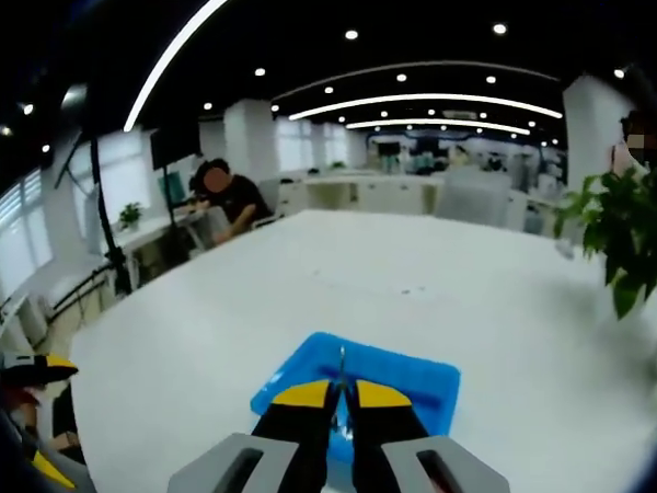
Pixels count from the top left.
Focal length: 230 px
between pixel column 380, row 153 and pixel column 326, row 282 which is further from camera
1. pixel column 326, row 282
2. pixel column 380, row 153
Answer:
2.
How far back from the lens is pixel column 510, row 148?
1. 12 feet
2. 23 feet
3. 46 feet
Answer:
1.
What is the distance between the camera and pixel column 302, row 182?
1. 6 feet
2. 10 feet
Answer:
2.
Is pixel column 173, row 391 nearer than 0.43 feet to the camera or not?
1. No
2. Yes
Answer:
1.
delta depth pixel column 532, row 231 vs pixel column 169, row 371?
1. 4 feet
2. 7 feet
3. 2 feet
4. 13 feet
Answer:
2.
